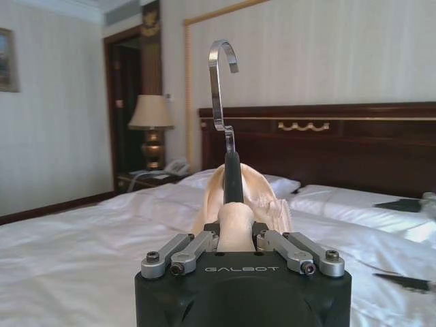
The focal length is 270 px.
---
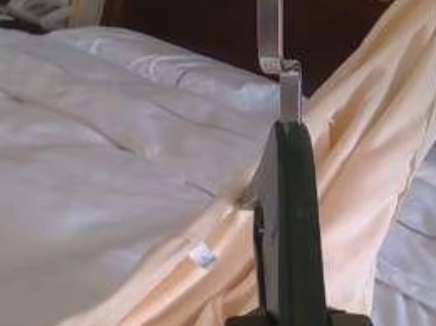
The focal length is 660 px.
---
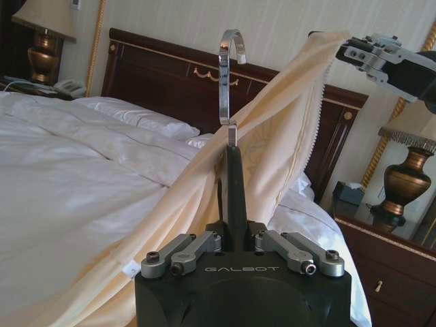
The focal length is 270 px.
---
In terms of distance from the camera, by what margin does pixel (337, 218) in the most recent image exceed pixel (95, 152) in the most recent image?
0.27 metres
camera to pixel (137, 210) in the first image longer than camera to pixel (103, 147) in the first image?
nope
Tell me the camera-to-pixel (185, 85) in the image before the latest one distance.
1.98 metres
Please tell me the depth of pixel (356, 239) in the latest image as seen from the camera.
1.25 metres
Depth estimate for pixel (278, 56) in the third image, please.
1.78 metres
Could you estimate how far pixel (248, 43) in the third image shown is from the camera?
1.85 metres
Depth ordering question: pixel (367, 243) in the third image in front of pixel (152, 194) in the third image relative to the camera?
nope
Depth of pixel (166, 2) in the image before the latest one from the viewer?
2.46 metres
